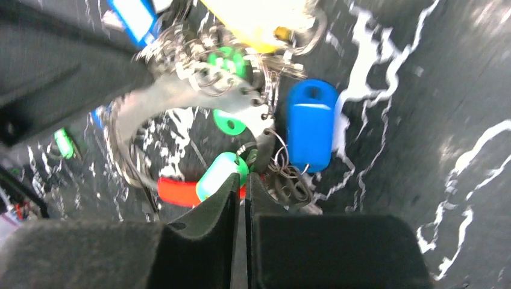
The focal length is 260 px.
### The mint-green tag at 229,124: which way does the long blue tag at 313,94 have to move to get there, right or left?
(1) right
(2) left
2

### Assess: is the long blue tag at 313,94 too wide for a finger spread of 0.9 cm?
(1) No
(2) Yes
2

